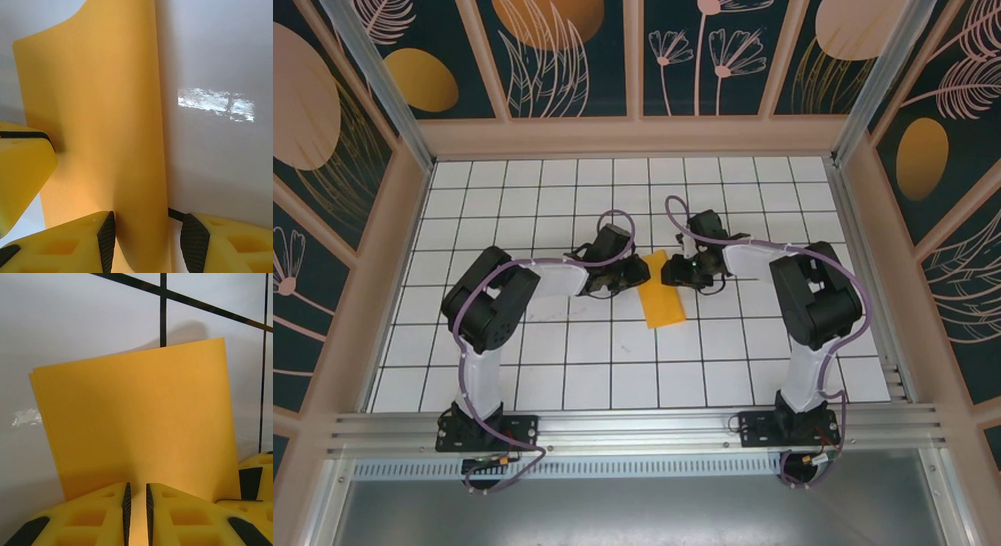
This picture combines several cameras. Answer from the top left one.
Give the along-axis distance from the fingertip plane to the paper at (103,114). Reply in plain English.
About 0.6 inches, forward only.
Could you tell me how far to the left or right the paper at (103,114) is from the fingers? Reply in plain English.
Around 0.8 inches to the left.
